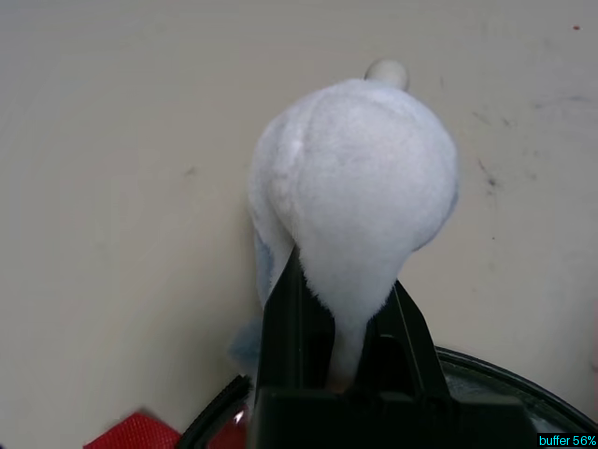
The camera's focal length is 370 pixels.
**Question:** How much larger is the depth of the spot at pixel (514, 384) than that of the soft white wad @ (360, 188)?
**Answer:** Approx. 45 mm.

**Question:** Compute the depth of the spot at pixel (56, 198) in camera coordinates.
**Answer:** Approx. 205 mm.

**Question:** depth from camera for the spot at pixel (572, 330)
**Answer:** Approx. 163 mm.

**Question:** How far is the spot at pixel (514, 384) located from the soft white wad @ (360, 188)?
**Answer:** Approx. 112 mm.

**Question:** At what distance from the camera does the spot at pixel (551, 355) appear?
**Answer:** Approx. 157 mm.

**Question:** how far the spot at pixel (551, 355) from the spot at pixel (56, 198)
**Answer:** Approx. 259 mm.

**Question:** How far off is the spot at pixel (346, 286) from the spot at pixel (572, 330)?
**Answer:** Approx. 128 mm.

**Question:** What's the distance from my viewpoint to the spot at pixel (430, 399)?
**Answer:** Approx. 61 mm.

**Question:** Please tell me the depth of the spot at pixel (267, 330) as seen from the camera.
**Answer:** Approx. 87 mm.

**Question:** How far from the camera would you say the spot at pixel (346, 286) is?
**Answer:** Approx. 102 mm.

